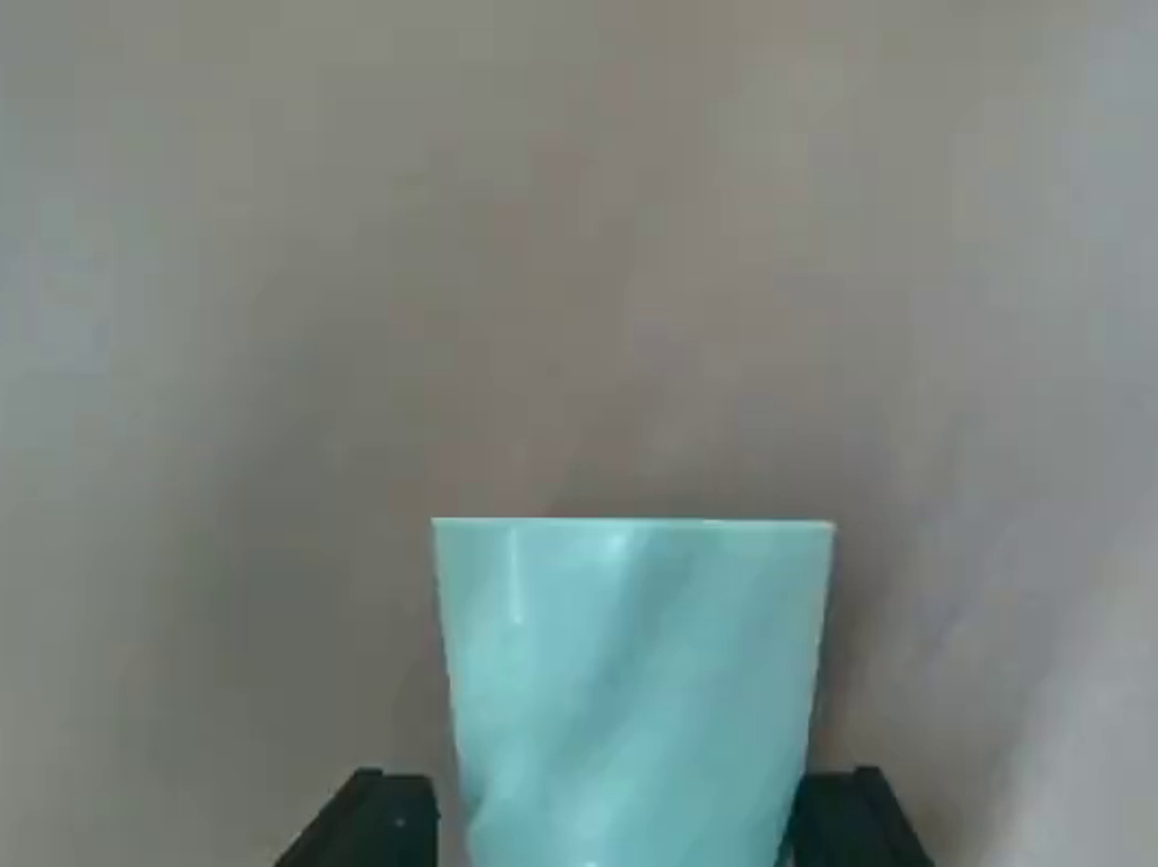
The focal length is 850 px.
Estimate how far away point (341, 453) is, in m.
0.211
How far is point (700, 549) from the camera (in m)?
0.129
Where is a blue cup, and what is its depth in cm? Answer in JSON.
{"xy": [632, 660], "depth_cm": 13.1}
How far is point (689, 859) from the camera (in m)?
0.136
